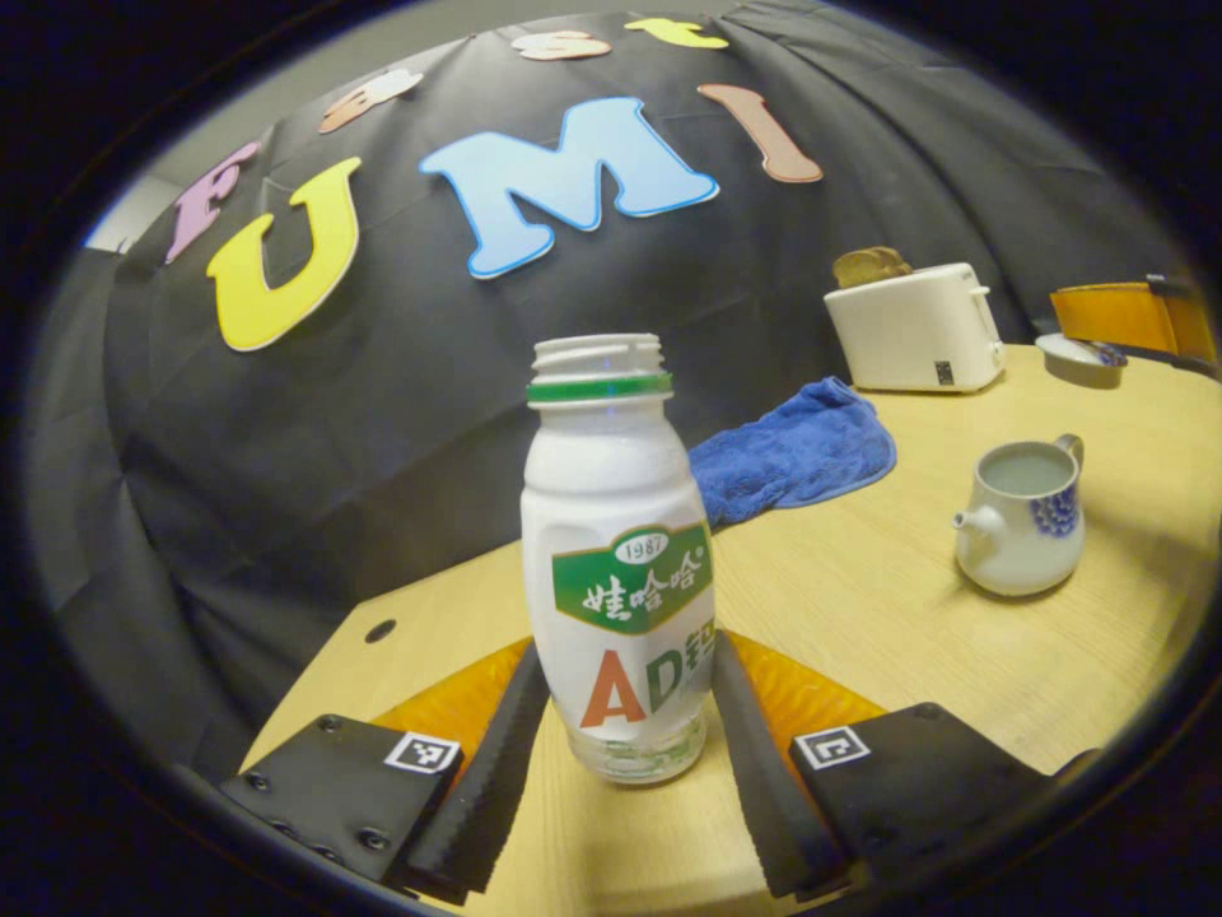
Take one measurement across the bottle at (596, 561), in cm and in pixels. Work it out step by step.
Physical size ≈ 4.7 cm
Endpoints: (523, 568), (711, 551)
Size in the image = sqrt((711 - 523)^2 + (568 - 551)^2) = 189 px
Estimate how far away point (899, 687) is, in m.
0.134
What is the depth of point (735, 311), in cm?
46.7
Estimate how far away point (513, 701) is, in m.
0.089
